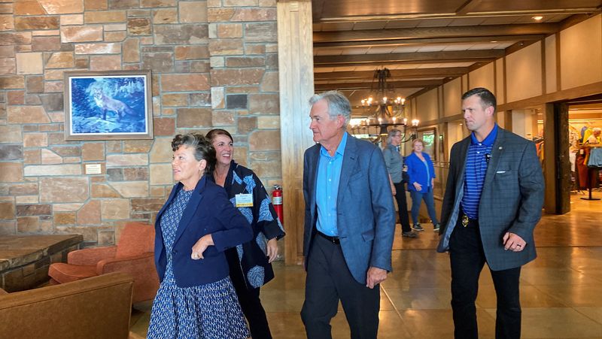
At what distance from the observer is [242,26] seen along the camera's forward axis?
5441 millimetres

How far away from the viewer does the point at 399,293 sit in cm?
439

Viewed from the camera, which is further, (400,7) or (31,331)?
(400,7)

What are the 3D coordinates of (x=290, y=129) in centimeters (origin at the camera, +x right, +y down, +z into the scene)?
(-12, -44, 530)

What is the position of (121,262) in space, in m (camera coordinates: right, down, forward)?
(-1.44, 0.75, 3.88)

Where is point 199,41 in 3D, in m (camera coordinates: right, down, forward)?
(-1.20, -1.51, 5.70)

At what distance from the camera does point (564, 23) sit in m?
8.46

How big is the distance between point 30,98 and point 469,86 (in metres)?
10.8

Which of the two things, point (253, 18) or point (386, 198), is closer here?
point (386, 198)

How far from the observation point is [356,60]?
10.8 meters

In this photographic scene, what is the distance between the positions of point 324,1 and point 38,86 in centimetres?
362

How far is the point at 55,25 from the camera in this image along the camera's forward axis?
18.8 ft

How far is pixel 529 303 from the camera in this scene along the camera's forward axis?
13.3ft

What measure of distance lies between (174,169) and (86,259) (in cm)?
271

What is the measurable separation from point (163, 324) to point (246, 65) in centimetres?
380

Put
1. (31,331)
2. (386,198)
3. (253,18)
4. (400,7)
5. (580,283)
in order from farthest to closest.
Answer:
(400,7), (253,18), (580,283), (386,198), (31,331)

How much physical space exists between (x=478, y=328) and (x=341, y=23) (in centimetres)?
575

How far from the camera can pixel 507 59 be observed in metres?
10.7

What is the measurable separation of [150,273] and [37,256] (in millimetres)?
1526

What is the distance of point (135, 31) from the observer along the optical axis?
18.6 ft

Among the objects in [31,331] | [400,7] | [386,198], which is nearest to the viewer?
[31,331]

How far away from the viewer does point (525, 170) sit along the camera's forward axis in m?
2.54
